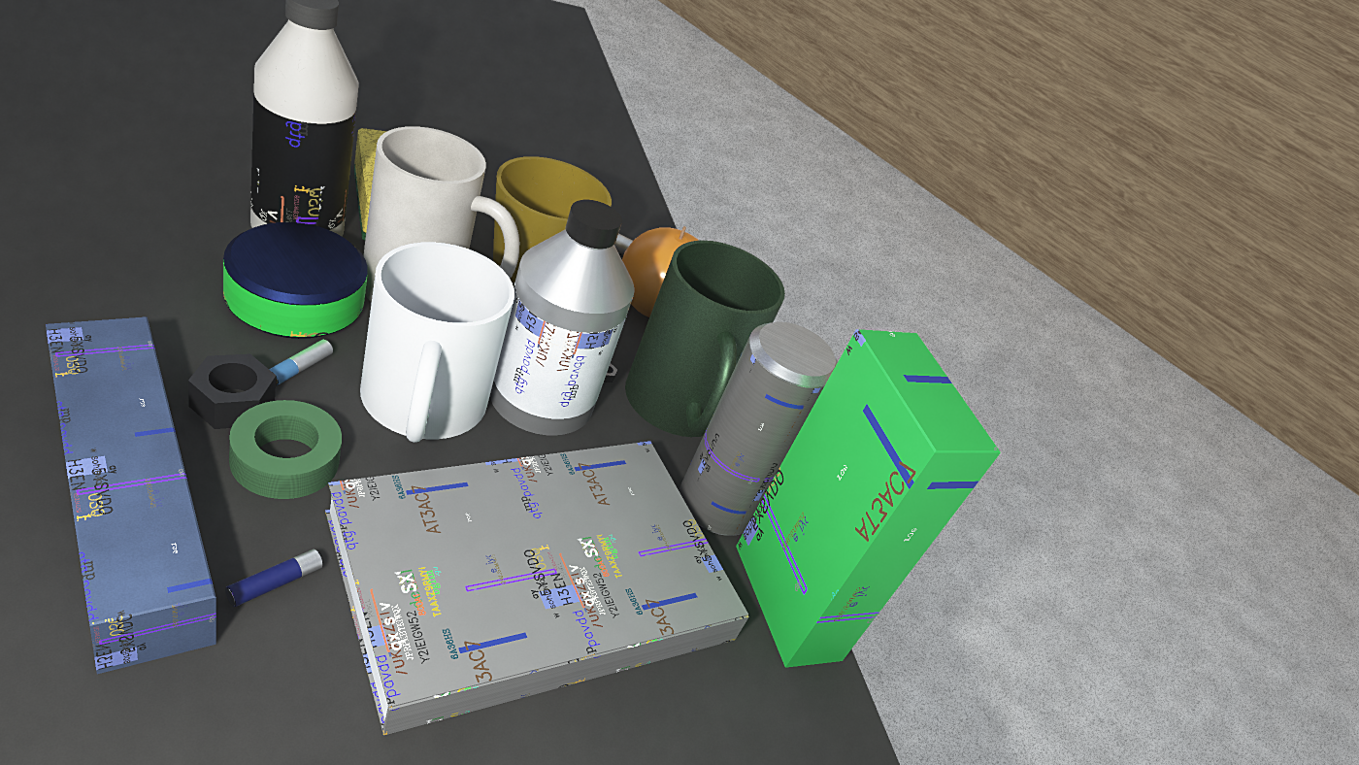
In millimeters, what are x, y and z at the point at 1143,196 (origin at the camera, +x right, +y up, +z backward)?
(1215, 486, -2427)

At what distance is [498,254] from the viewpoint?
667 mm

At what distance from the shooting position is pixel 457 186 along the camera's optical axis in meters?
0.577

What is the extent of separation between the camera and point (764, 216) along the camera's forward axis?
238.8 cm

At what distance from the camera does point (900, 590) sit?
60.83 inches

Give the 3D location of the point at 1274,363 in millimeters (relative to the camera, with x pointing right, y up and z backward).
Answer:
(1488, 47, -2323)

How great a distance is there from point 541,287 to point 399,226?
124 millimetres

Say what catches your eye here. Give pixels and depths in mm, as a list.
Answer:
- book (522, 578): 475 mm
- bottle (303, 121): 587 mm

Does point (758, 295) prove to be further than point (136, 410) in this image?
Yes

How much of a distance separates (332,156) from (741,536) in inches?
14.36

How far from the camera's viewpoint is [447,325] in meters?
0.502

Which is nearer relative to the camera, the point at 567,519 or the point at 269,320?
the point at 567,519

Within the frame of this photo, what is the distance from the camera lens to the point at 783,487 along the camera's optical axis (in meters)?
0.520

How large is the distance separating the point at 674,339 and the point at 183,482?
28.5 cm

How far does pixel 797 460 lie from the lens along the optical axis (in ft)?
1.667

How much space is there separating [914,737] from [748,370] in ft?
3.365

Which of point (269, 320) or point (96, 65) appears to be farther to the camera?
point (96, 65)

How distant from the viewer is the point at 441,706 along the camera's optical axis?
1.383 feet
